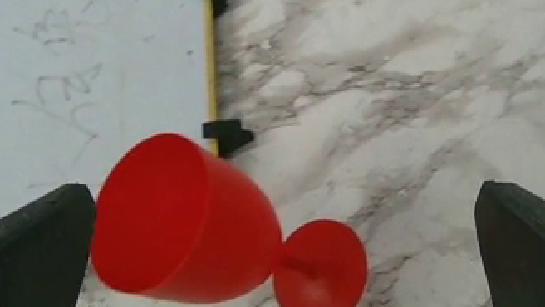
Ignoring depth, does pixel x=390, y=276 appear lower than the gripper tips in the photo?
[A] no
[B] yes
B
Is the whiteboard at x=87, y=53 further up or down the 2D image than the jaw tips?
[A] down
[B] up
B
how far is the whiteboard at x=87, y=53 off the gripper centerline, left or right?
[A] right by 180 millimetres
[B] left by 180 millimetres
B
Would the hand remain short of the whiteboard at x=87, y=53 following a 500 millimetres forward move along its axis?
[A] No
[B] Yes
A
